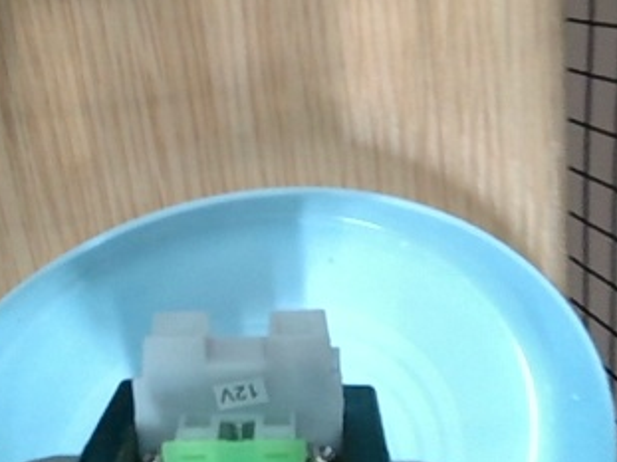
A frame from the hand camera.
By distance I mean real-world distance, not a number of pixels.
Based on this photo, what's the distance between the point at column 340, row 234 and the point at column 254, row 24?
2.1 in.
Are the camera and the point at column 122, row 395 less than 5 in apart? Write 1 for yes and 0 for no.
0
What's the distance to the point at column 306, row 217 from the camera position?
7.1 in.
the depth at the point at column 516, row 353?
8.1 in.
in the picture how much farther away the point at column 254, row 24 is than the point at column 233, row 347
1.1 in.
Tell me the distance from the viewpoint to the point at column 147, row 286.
7.2 in.
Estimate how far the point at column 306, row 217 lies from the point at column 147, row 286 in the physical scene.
1.6 in.
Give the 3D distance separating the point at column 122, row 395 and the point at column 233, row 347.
1.0 in.
